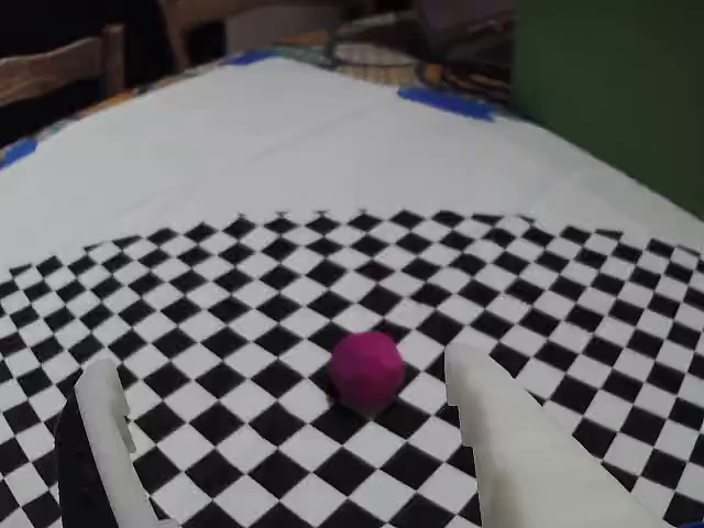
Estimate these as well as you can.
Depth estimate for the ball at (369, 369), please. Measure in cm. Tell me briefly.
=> The ball at (369, 369) appears at a camera distance of 25.7 centimetres.
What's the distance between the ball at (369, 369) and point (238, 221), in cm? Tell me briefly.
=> The distance separating the ball at (369, 369) and point (238, 221) is roughly 19.1 centimetres.
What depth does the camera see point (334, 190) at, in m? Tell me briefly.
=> Point (334, 190) lies at roughly 0.443 metres from the camera.
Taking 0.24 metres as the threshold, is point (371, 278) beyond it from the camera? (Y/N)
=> Y
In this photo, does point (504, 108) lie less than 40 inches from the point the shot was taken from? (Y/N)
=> Y
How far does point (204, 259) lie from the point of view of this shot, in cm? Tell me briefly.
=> The distance from the camera to point (204, 259) is 36.8 centimetres.
